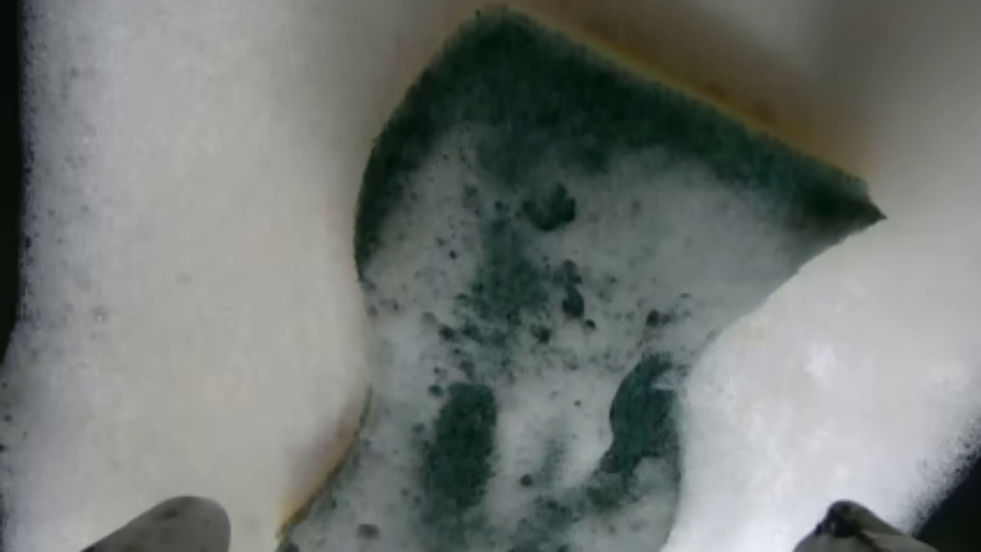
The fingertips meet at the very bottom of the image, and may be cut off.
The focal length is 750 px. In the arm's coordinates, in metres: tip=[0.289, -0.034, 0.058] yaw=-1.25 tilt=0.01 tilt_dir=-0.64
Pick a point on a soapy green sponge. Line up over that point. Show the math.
Soapy green sponge: pixel (555, 322)
Where the gripper would land: (503, 370)
Offset right in the image ≈ 0.009 m
Offset up in the image ≈ 0.011 m
Image right, in the arm's axes = (cos(yaw), sin(yaw)) = (cos(-1.25), sin(-1.25)) = (0.315, -0.949)
Image up, in the arm's axes = (-sin(yaw), cos(yaw)) = (0.949, 0.315)
Move = offset right * image right + offset up * image up = 0.009 * (0.315, -0.949) + 0.011 * (0.949, 0.315) = (0.013, -0.005) m
Target = tip + move = (0.289, -0.034) + (0.013, -0.005) = (0.302, -0.039) m
Length of the move = sqrt(0.013^2 + (-0.005)^2) = 0.014 m
Lined up already (within 0.02 m)? 0.014 < 0.02, so yes
